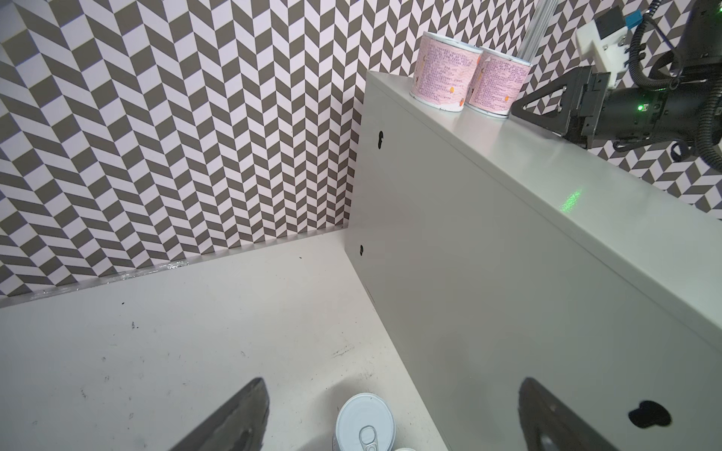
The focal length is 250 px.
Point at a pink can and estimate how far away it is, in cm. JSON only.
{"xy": [447, 60], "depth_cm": 28.4}
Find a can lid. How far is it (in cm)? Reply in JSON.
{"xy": [364, 410], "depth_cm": 32.4}
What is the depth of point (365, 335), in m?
0.46
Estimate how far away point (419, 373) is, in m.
0.40
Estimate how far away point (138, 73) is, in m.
0.34
